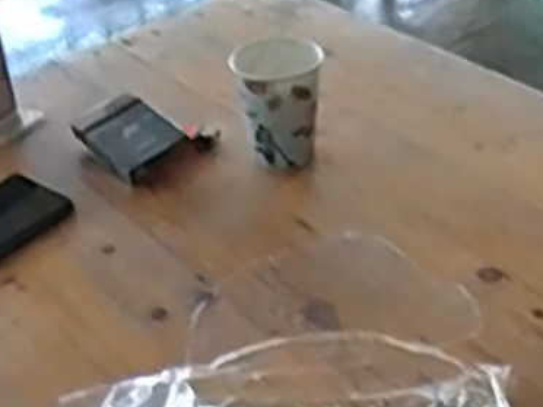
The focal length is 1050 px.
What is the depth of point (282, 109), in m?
0.829
